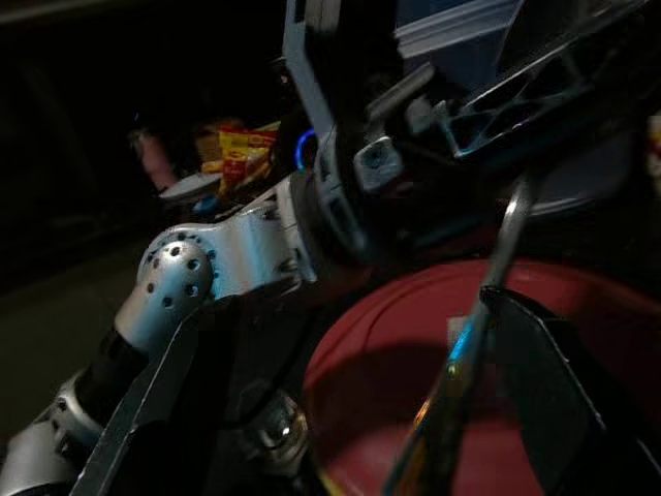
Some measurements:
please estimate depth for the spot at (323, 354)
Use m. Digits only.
0.297
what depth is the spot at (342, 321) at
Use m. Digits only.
0.323
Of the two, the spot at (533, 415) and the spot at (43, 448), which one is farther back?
spot at (43, 448)
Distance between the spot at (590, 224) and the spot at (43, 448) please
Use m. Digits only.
0.465
